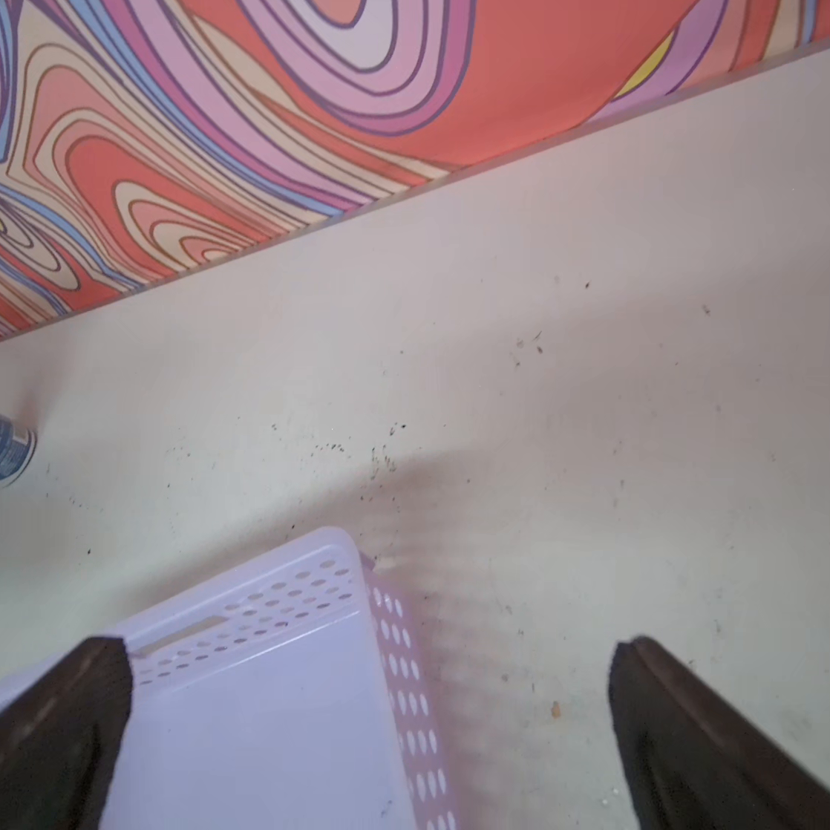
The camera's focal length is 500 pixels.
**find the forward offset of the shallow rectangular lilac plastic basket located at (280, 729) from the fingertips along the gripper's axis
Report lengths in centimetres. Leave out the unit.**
11.8

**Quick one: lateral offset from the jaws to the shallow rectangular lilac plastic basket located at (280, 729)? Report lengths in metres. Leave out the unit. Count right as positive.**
-0.059

